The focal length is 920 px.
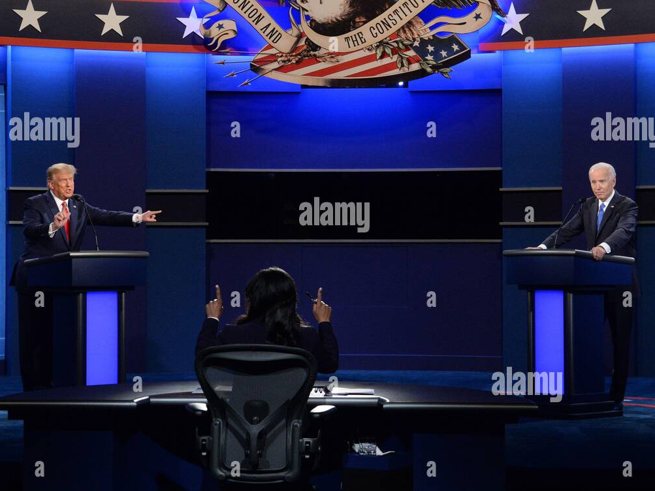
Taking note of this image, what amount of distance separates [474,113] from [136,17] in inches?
120

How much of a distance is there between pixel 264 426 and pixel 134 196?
5.22 m

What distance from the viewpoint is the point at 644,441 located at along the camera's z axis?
15.6 feet

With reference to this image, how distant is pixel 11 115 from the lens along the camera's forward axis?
777cm

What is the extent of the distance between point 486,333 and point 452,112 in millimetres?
1977

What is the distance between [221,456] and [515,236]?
5.26 m

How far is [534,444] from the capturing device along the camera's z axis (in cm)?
466

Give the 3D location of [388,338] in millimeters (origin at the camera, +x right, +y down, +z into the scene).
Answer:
(545, 827, 8168)

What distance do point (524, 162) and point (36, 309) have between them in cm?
427

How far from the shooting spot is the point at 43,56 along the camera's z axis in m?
7.88

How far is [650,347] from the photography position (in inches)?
303

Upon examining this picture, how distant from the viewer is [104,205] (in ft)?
26.0

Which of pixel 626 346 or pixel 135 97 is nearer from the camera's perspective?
pixel 626 346

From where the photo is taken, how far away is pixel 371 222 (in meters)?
8.21

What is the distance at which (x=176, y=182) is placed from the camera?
26.3 feet

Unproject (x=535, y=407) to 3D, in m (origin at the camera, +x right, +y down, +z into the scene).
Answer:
(0.74, 0.58, 3.27)

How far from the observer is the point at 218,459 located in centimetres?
308

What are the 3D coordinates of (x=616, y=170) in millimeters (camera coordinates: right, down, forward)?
(2446, -639, 7775)

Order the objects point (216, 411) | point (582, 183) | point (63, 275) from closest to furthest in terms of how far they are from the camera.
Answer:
point (216, 411), point (63, 275), point (582, 183)

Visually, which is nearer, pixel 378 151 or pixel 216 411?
pixel 216 411

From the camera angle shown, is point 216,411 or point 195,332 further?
point 195,332

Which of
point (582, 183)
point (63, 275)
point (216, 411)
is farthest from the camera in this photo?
point (582, 183)

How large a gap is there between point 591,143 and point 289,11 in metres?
2.84
